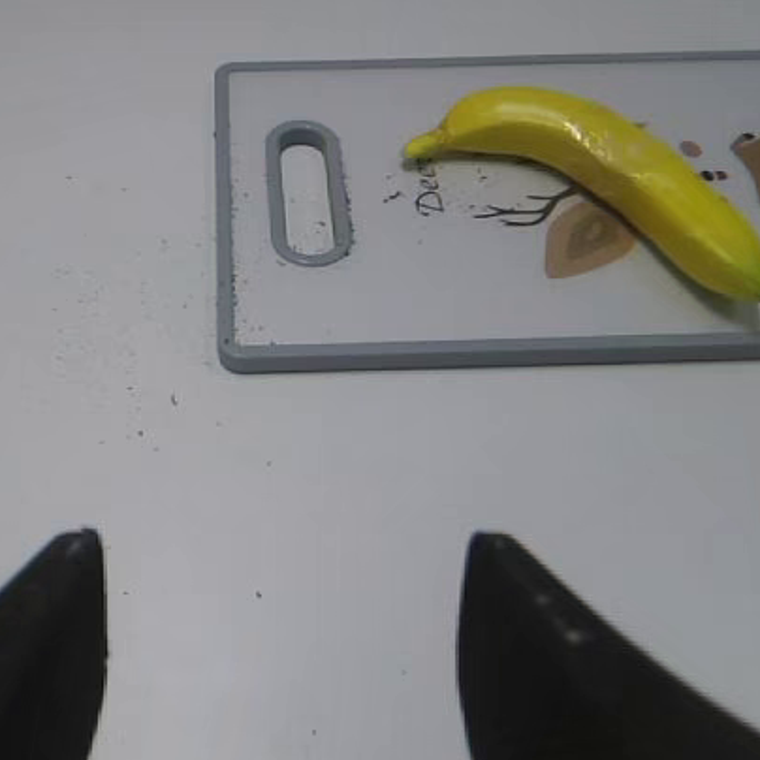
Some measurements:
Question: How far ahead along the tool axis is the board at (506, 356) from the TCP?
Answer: About 28.5 centimeters.

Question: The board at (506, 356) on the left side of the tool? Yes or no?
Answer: no

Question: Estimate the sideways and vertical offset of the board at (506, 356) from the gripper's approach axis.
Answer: 10.3 centimeters to the right, 7.1 centimeters down.

